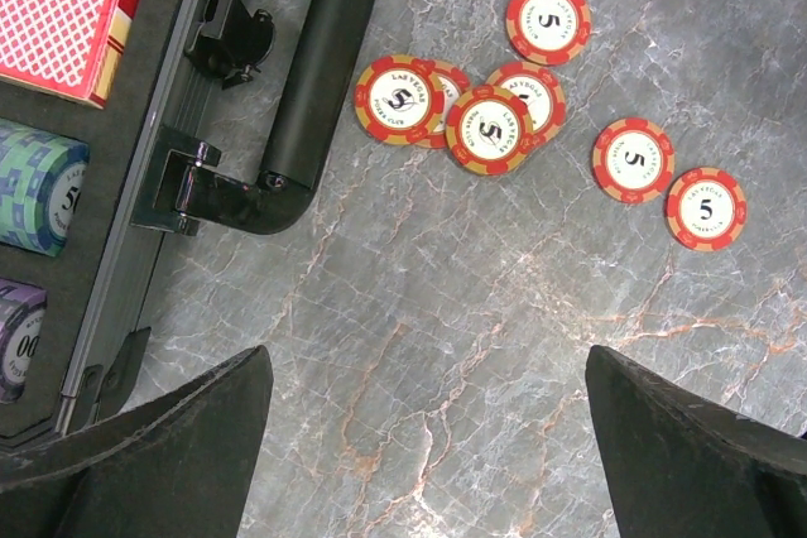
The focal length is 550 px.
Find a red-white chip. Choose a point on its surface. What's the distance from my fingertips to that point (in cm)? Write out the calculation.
Where the fingertips would meet: at (428, 362), depth ≈ 14.9 cm
Red-white chip: at (633, 158), depth ≈ 25.4 cm
Forward = object depth - fingertip depth = 25.4 - 14.9 = 10.5 cm
Right of the fingertips ≈ 9.4 cm
Down from the fingertips ≈ -8.2 cm
Distance = √(forward² + right² + down²) = √(10.5² + 9.4² + (-8.2)²) = 16.3 cm
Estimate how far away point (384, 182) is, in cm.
24.9
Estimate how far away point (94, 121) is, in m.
0.183
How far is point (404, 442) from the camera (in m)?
0.252
